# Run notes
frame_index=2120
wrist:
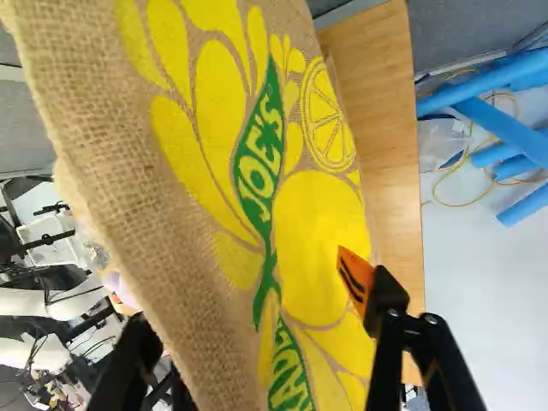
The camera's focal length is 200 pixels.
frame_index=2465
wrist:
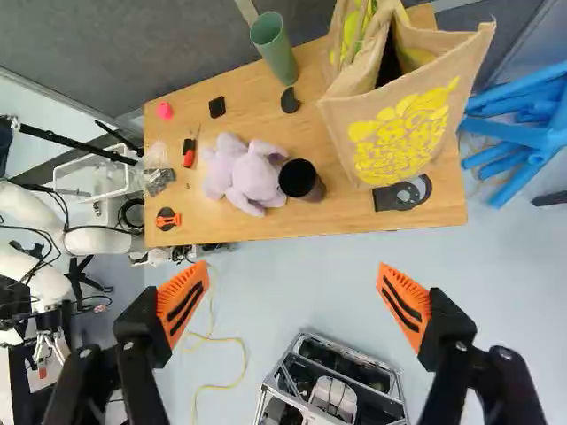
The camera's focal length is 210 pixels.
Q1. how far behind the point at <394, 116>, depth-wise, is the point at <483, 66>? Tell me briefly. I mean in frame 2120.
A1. 39.1 cm behind.

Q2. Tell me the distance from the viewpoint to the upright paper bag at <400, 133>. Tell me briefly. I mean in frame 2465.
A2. Looks like 35.4 cm.

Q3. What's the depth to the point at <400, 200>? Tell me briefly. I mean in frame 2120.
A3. Maybe 30.1 cm.

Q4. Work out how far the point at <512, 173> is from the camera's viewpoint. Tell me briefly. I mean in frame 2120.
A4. About 73.0 cm.

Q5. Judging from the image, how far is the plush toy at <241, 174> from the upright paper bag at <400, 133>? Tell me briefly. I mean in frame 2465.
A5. About 34.8 cm.

